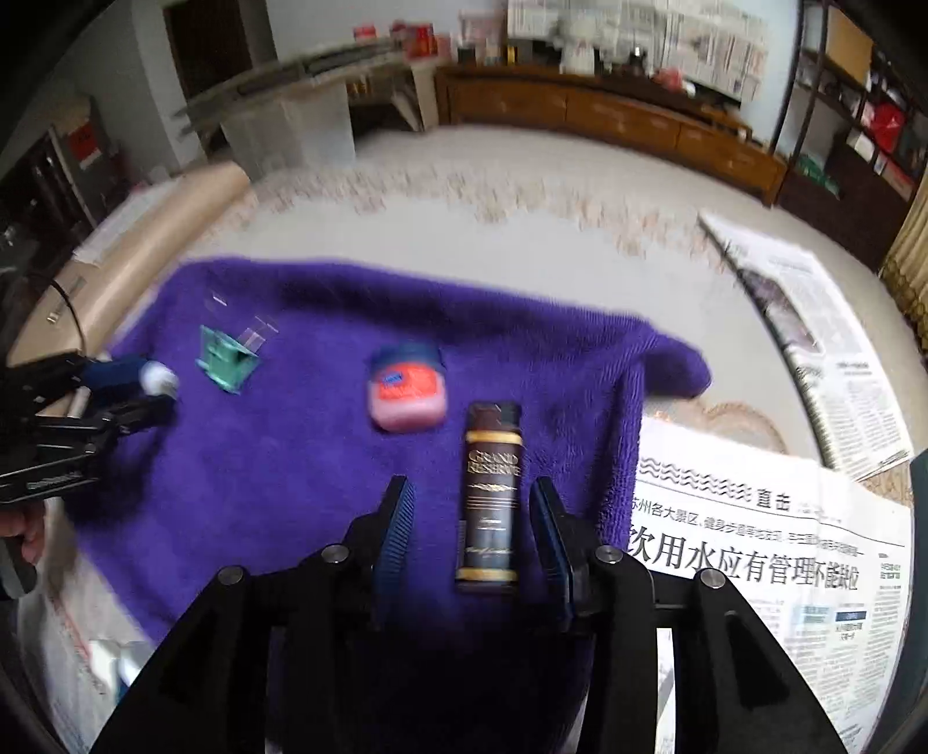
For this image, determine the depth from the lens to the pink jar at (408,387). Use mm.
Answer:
The camera is 150 mm from the pink jar at (408,387).
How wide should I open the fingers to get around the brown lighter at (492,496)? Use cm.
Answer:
roughly 2.2 cm
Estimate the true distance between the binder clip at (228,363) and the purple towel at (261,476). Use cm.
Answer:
Roughly 7.2 cm.
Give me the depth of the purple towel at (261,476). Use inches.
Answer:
The camera is 5.9 in from the purple towel at (261,476).
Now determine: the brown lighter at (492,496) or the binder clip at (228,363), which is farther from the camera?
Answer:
The more distant is the binder clip.
